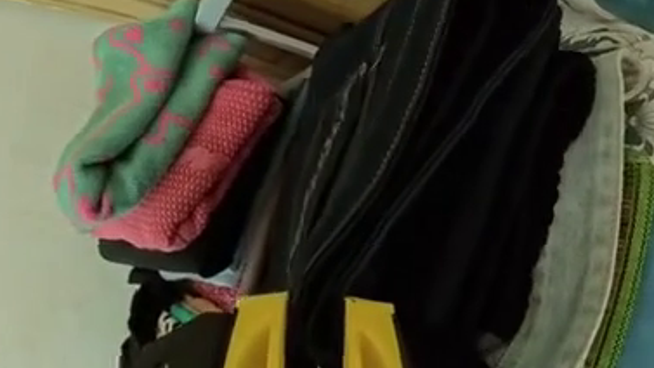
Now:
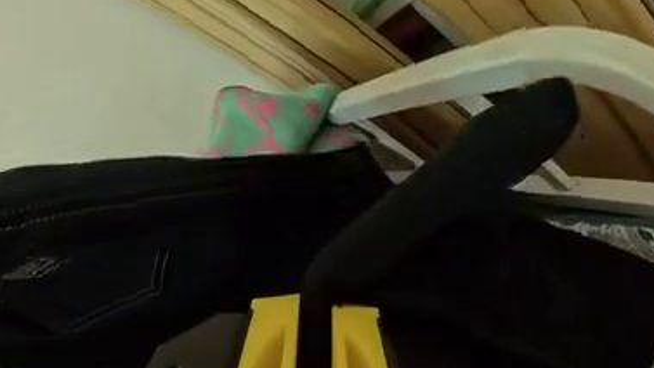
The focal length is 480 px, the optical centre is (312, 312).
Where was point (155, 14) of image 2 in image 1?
[43, 9]
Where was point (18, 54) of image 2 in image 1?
out of view
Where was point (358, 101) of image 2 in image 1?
out of view
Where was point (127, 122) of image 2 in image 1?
[43, 115]
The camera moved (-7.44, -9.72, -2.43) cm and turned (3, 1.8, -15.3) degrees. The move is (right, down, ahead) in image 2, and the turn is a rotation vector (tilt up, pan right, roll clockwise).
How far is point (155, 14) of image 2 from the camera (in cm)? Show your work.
Match in image 1: (43, 9)
Lens distortion: too large to triangulate
Estimated depth ≈ 74.0 cm
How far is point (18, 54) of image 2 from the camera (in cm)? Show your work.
Match in image 1: out of view, so can't triangulate
Estimated depth ≈ 68.7 cm
